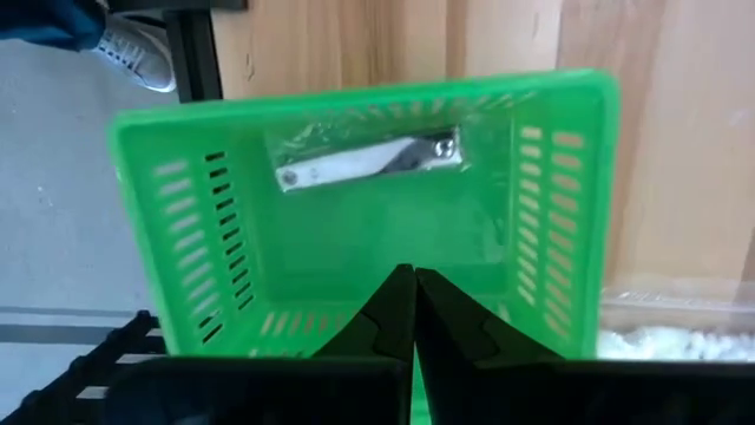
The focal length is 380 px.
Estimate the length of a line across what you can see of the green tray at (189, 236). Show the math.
Physical size ≈ 15.2 cm
Edges: (129, 214), (609, 214)
Size in pixels = 609 - 129 = 480 px
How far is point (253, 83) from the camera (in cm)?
16.5
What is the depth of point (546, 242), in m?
0.147
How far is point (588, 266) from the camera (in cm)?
12.1
